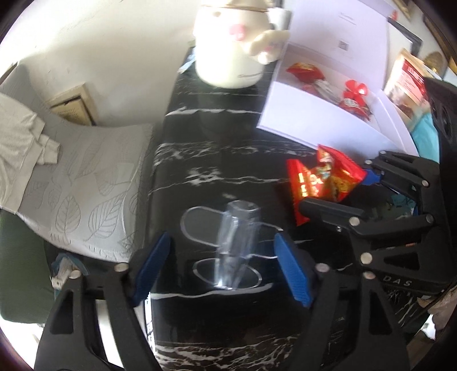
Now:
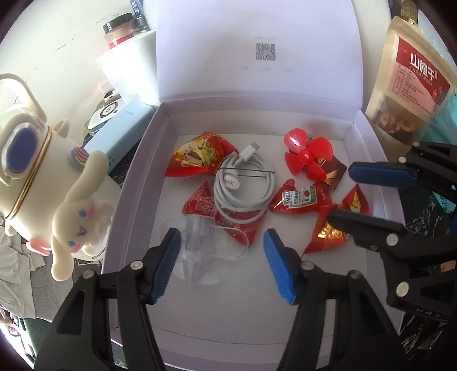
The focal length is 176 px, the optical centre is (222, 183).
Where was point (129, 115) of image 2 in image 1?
hidden
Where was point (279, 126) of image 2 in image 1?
[340, 82]
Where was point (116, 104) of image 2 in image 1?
hidden
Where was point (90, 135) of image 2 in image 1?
hidden
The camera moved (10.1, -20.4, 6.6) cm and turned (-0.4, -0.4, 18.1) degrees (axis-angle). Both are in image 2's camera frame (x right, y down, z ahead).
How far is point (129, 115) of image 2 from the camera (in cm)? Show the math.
Match in image 1: hidden, so can't triangulate
Depth by eye ≈ 21.4 cm
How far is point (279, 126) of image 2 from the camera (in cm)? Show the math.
Match in image 1: (340, 82)
Lens distortion: too large to triangulate
Depth by eye ≈ 18.1 cm
